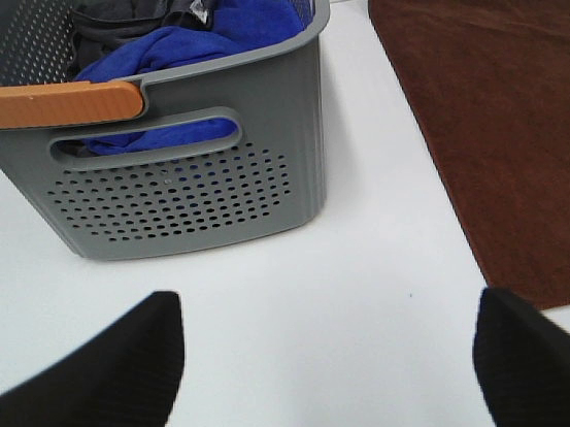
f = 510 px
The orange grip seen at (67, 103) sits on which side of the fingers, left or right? left
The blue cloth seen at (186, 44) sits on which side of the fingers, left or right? left
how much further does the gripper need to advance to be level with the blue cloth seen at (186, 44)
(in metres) 0.413 m
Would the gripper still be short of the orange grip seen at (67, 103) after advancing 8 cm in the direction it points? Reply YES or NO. YES
